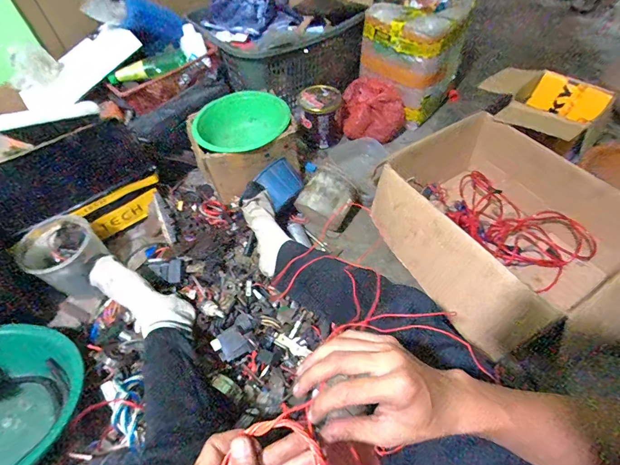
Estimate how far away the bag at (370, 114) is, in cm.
118.1
